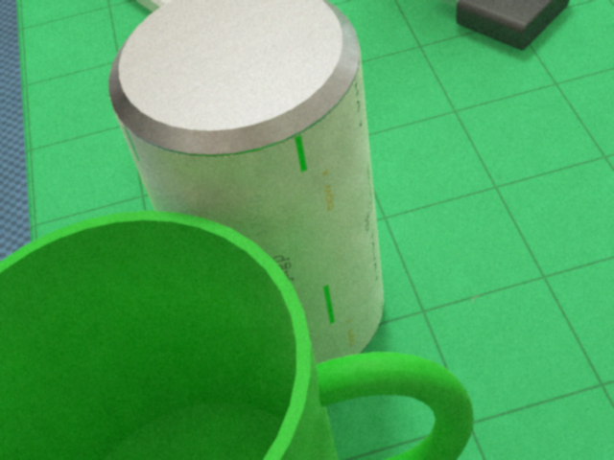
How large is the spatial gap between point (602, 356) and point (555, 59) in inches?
5.86

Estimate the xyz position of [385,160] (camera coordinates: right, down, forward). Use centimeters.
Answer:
(3.2, -2.9, 35.6)

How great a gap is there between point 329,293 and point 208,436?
68 millimetres

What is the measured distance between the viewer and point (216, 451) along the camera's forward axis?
28.1 cm

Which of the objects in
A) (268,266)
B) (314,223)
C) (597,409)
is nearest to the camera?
(268,266)

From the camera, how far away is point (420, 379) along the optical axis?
198 mm

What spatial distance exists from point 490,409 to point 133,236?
0.134m

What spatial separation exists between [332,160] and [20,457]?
0.389 feet

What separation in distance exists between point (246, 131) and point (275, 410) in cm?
11.4

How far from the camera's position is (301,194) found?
22.1 cm

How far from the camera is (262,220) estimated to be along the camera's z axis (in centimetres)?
22.4

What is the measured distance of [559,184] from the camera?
0.337m

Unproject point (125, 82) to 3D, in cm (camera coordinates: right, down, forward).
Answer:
(-4.6, -3.7, 21.8)

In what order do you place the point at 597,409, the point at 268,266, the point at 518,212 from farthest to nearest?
the point at 518,212 → the point at 597,409 → the point at 268,266

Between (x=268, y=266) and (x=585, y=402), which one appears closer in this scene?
(x=268, y=266)

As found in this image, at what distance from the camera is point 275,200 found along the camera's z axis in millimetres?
219

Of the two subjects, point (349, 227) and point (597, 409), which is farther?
point (597, 409)

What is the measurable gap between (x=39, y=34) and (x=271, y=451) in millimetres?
328

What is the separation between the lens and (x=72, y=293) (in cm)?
23.0

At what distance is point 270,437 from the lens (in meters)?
0.282

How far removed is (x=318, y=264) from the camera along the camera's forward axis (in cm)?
24.6

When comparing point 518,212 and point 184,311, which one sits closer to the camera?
point 184,311

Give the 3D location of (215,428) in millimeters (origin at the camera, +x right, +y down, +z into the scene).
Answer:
(-30, 66, 286)
